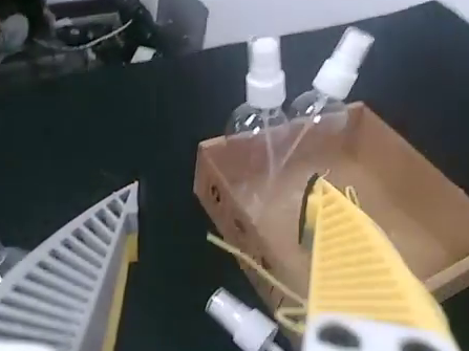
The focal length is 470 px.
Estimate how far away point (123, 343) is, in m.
0.279
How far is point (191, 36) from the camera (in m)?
1.352
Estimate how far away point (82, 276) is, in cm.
9.2
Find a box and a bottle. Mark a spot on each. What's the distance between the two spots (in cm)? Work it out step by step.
Box: at (448, 239), depth ≈ 35.6 cm
Bottle: at (256, 129), depth ≈ 31.8 cm
Gap across the image ≈ 16.9 cm
Depth gap = 35.6 - 31.8 = 3.8 cm
Total distance = √(gap across the image² + depth gap²) = √(16.9² + 3.8²) = 17.3 cm
